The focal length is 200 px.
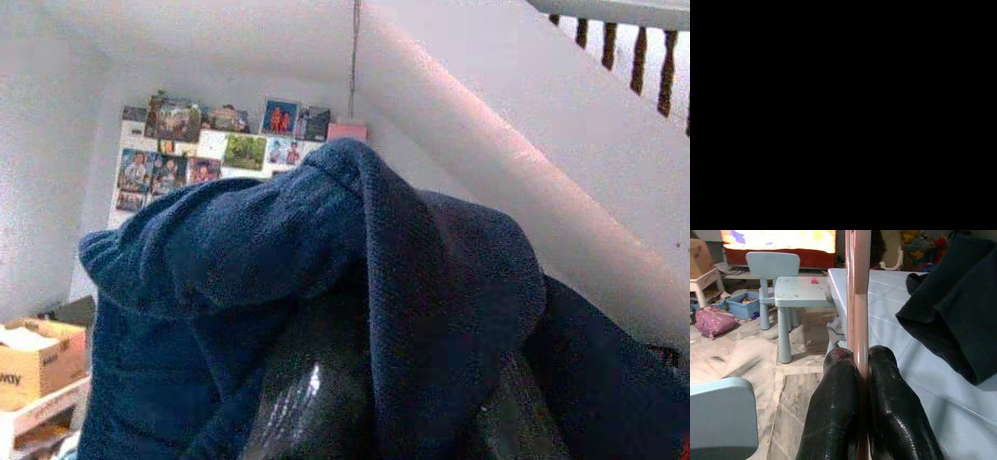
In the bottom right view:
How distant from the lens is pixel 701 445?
30.6 centimetres

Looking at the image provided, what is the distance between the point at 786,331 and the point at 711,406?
884 millimetres

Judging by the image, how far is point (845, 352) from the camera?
89 millimetres

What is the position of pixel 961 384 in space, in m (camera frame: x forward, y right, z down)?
(0.187, 0.113, 0.039)

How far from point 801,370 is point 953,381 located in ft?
3.630

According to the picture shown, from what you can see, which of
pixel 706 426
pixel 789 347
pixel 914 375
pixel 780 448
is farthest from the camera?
pixel 789 347

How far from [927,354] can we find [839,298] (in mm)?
255

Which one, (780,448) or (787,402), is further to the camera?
(787,402)

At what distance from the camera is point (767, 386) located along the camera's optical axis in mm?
1101

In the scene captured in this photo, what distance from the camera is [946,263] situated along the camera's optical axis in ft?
0.899

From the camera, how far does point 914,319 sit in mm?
276

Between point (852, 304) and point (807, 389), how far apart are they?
3.501 feet

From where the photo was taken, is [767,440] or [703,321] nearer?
[767,440]

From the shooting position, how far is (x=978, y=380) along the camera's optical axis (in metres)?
0.189

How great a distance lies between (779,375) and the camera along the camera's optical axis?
1173 mm

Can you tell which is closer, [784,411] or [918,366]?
[918,366]

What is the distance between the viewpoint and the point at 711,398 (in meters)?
0.286

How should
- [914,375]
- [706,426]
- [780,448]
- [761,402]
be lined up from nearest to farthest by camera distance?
[914,375]
[706,426]
[780,448]
[761,402]

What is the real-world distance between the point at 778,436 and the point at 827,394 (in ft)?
3.156

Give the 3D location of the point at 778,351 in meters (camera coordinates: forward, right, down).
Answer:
(1.352, -0.462, 0.051)

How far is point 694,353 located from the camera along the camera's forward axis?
50.11 inches

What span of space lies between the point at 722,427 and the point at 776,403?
74.4 cm

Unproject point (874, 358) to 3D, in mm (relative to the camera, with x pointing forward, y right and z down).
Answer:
(83, 13, 6)
